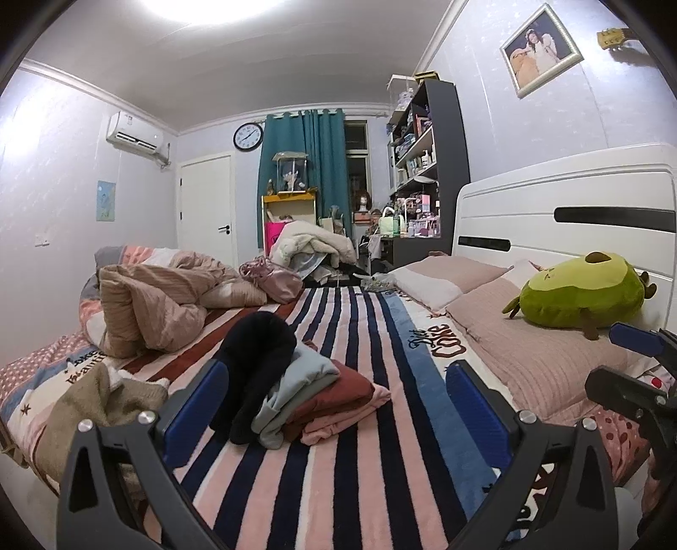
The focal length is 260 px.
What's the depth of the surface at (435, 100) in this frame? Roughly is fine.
approx. 55 inches
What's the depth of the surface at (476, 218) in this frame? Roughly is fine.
approx. 51 inches
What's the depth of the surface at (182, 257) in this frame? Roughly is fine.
approx. 42 inches
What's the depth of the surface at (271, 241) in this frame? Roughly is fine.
approx. 113 inches
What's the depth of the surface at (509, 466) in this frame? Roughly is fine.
approx. 2 inches
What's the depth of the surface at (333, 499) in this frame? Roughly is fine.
approx. 10 inches
